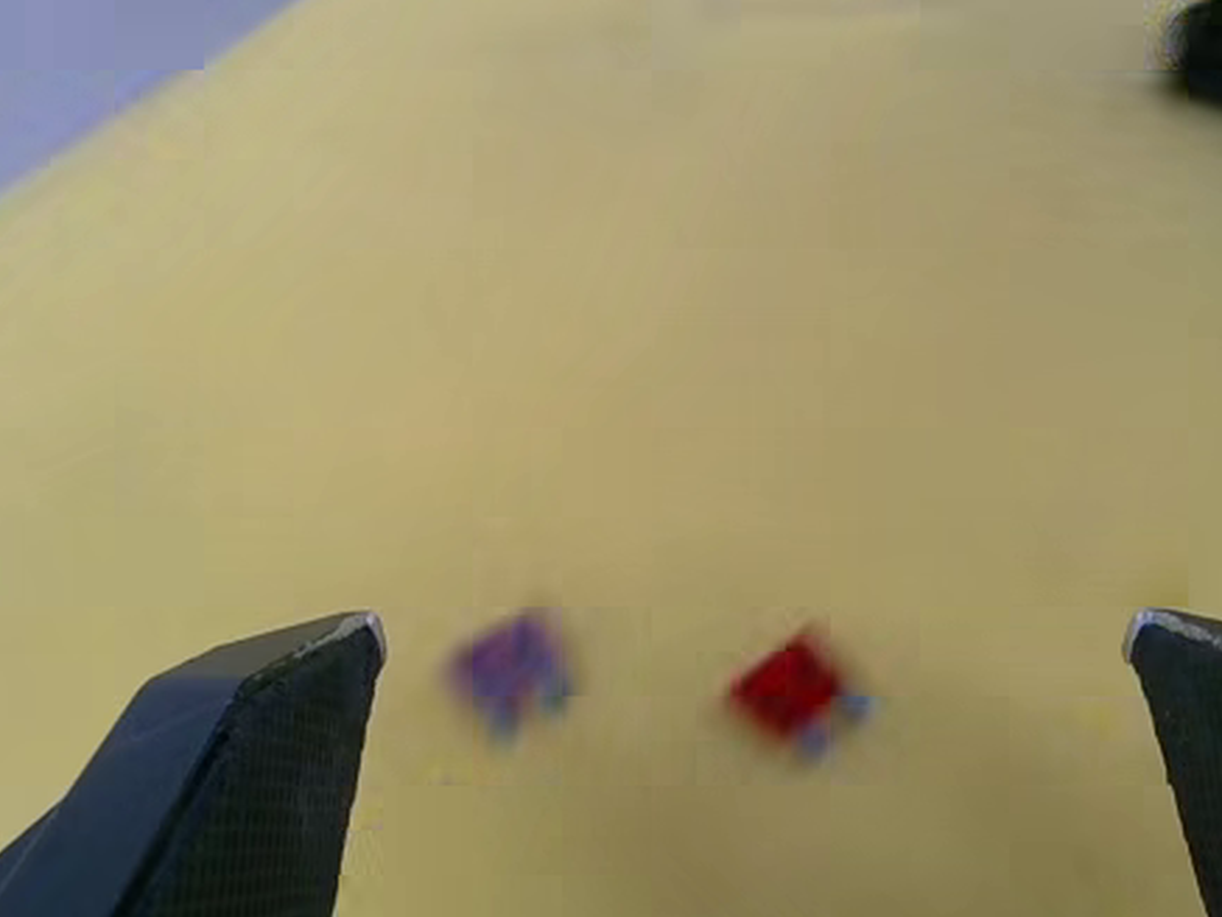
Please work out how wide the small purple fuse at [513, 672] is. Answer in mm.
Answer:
18 mm.
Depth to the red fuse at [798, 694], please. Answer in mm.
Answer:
179 mm.
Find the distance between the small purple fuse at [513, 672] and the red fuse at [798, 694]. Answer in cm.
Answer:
5.0 cm.
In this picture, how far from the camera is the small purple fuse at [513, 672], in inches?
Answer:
7.6 in.
